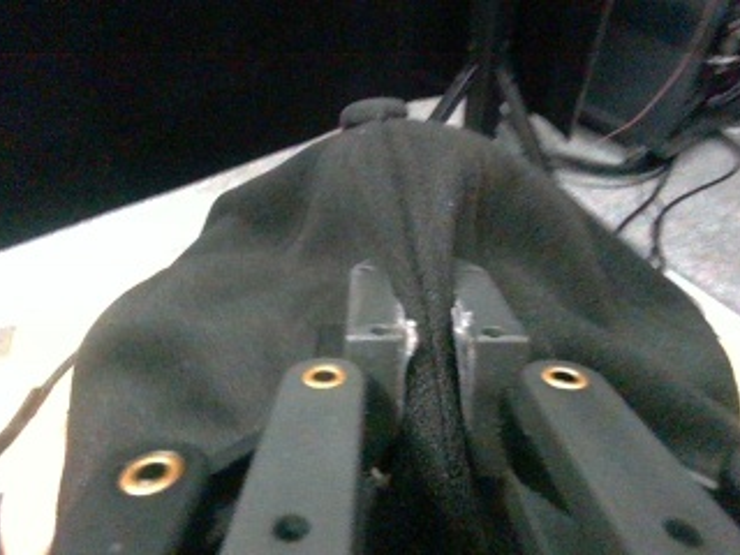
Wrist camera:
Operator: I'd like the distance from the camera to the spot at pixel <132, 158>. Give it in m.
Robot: Approximately 1.22 meters
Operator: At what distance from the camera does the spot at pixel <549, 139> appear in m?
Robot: Approximately 1.67 meters
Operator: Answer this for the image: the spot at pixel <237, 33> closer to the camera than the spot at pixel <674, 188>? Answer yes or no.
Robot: Yes
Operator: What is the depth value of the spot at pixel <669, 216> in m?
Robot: Approximately 1.44 meters
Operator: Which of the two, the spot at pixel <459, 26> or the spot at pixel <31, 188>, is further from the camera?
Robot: The spot at pixel <459, 26>
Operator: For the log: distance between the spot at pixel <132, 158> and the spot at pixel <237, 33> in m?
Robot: Approximately 0.39 meters
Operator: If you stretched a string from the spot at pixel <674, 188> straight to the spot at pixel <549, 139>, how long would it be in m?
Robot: Approximately 0.40 meters
